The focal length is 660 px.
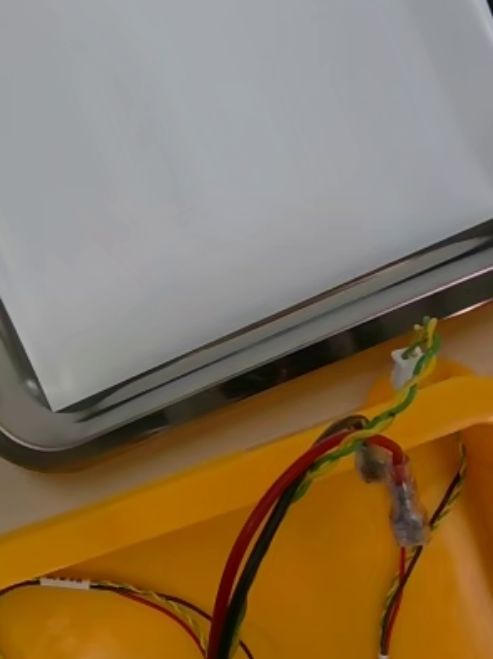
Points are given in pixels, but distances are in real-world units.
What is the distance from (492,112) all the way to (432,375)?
0.316ft

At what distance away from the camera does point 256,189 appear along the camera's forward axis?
0.26 metres

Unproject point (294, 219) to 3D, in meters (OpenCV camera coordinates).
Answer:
(0.018, -0.041, 0.257)

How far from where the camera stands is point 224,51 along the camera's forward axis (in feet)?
0.82

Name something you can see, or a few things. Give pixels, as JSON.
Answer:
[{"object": "red-yellow cable", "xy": [269, 499]}]

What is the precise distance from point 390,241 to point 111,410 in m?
0.13

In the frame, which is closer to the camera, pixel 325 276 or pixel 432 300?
pixel 432 300

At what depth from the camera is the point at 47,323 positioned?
271mm

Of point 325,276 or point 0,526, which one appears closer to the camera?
point 325,276

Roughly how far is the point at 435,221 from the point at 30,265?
158 mm

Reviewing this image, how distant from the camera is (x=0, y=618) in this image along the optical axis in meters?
0.29

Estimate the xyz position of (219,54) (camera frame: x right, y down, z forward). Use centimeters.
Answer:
(-1.0, -9.9, 25.1)

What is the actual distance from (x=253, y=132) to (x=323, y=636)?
0.698ft

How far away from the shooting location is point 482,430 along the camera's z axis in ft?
0.68

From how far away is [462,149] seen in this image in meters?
0.25

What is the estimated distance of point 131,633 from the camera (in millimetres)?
290

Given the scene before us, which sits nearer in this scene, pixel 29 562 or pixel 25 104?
pixel 29 562

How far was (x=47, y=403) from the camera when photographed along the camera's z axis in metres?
0.27
